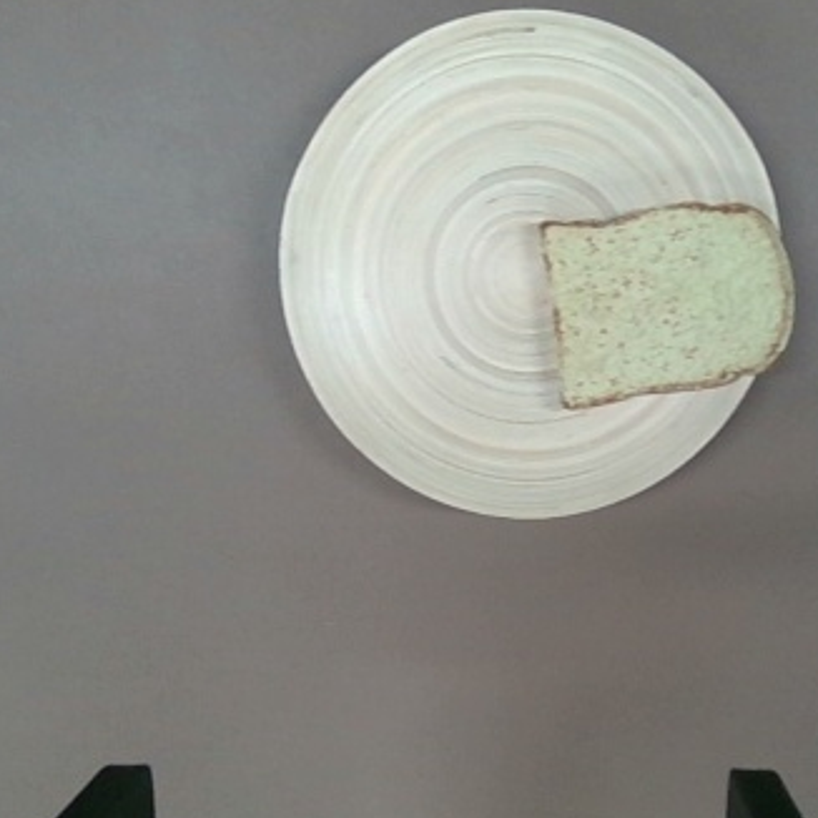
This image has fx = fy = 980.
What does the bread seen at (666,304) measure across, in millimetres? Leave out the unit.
143
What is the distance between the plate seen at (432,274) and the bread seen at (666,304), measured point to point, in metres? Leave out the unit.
0.148
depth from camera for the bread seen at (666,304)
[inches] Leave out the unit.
23.1
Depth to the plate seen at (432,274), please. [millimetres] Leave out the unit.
616
